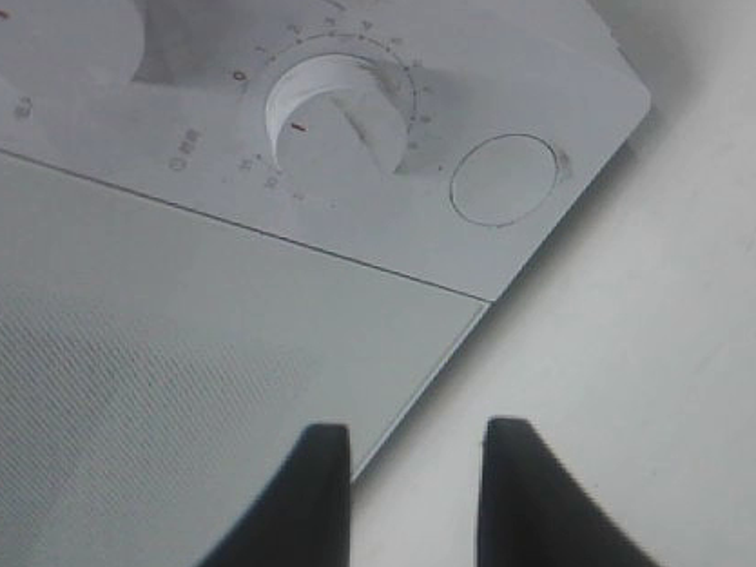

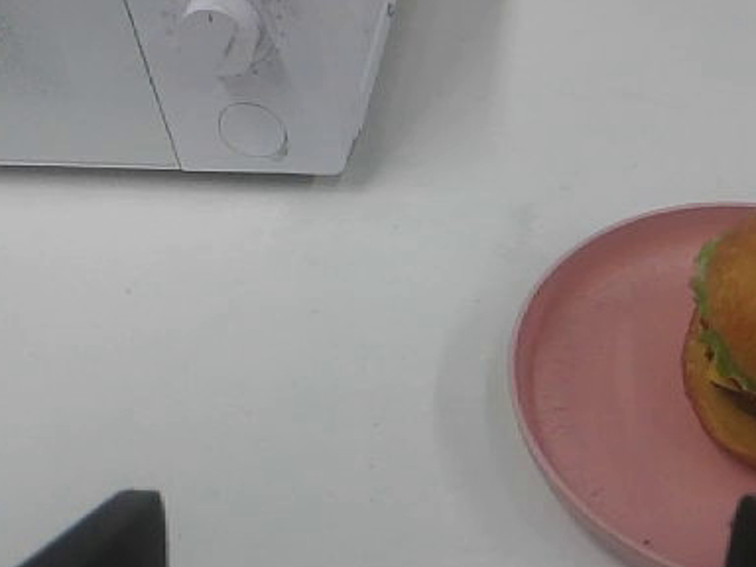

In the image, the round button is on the left.
